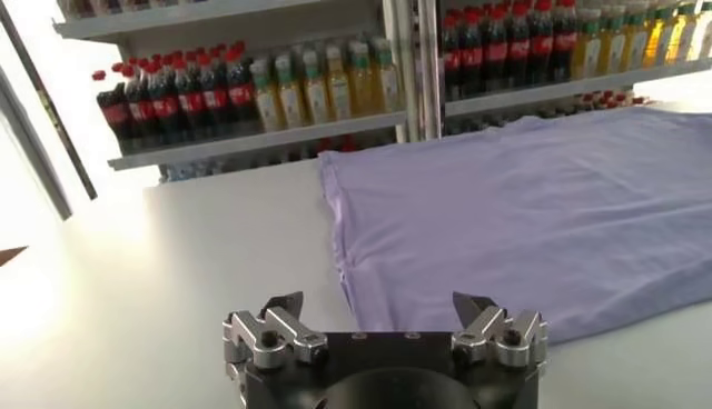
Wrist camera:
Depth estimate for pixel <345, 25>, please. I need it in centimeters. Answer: 129.9
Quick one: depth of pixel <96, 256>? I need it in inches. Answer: 15.9
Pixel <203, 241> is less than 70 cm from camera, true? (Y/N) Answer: Y.
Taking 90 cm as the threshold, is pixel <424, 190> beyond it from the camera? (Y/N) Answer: N.
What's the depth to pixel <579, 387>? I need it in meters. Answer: 0.203
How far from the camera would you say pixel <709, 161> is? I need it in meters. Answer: 0.409
